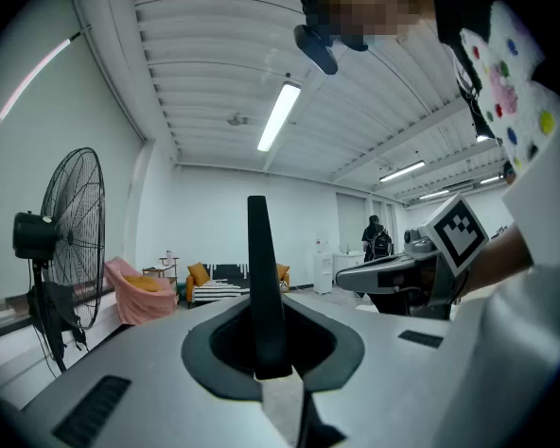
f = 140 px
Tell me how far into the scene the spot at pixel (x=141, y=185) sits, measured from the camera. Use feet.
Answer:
4.7
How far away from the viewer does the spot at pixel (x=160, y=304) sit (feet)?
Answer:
3.1
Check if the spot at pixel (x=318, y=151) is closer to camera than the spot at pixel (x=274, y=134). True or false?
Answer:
false
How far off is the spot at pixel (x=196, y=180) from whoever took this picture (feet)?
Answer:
9.0
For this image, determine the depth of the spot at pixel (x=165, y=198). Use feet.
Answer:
7.3
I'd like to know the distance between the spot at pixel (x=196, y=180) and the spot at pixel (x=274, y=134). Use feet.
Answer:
6.6
